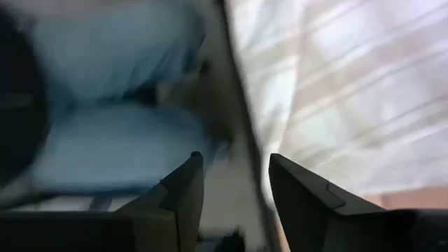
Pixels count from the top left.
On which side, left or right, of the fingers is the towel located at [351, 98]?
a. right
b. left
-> a. right
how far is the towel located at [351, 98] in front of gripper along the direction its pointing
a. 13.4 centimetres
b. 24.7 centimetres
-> a. 13.4 centimetres
